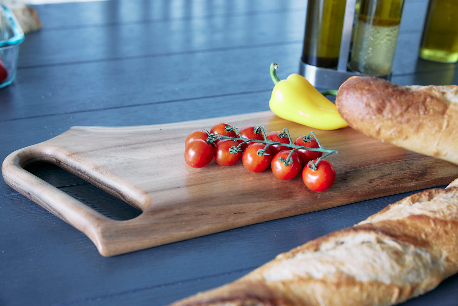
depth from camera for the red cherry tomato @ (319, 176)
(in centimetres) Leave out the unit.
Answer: 53.1
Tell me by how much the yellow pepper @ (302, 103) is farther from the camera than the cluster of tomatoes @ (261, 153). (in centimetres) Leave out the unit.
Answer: 10.3
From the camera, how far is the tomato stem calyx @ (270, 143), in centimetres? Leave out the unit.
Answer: 55.5
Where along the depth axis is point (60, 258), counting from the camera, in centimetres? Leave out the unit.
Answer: 48.3
